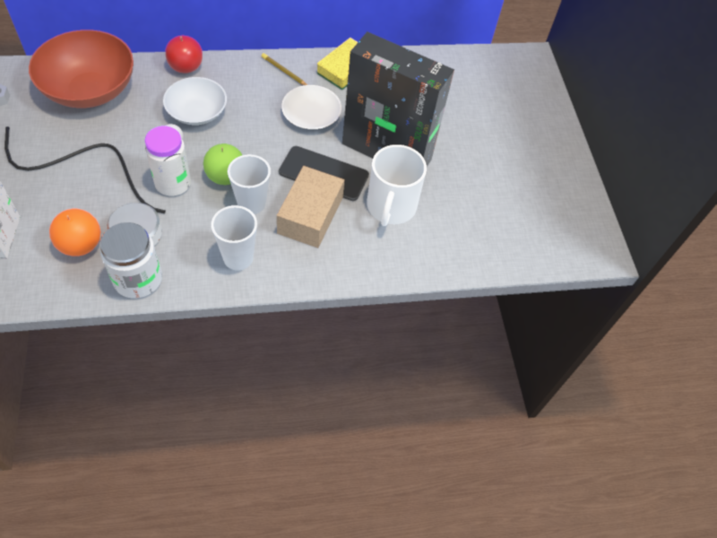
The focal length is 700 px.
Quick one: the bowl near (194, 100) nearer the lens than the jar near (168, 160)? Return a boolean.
False
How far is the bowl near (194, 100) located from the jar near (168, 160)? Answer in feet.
0.8 feet
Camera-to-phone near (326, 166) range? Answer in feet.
4.2 feet
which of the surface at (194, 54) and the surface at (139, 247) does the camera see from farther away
The surface at (194, 54)
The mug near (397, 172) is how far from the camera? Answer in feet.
4.1 feet
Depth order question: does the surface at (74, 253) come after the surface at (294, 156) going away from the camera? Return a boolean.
False
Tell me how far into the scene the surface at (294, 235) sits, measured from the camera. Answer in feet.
3.9 feet
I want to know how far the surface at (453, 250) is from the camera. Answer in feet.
4.0 feet
